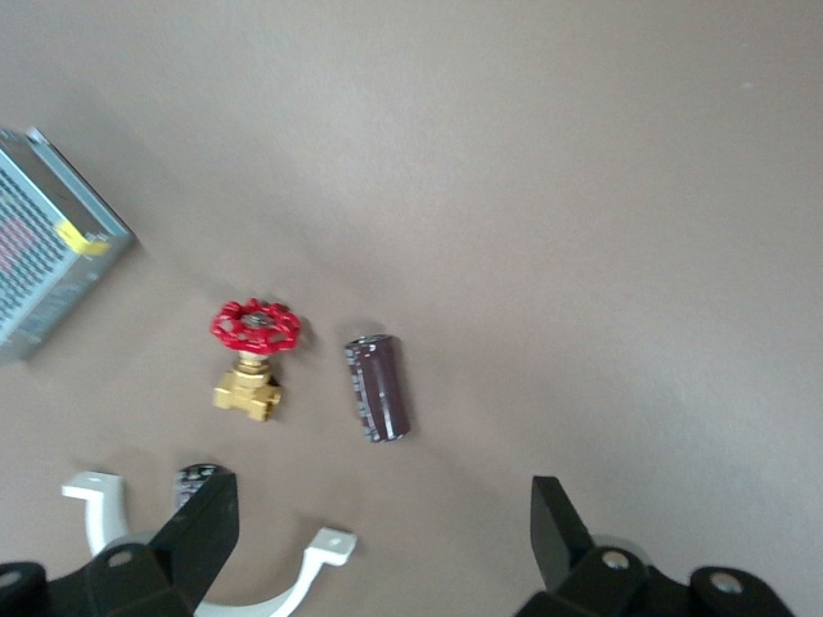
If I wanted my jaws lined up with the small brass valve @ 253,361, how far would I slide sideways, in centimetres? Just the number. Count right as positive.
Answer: -8.9
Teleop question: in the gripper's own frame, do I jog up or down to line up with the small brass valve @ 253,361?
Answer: up
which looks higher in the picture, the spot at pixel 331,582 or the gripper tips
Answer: the gripper tips
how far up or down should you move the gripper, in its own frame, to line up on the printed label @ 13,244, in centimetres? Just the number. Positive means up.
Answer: 9.2
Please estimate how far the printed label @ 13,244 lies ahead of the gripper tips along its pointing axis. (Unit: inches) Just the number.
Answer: 5.8
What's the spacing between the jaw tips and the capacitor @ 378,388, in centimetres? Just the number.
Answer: 13.8
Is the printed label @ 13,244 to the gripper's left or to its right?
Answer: left
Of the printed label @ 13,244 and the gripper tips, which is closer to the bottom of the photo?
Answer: the gripper tips
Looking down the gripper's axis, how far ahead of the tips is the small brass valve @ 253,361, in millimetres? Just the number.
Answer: 145
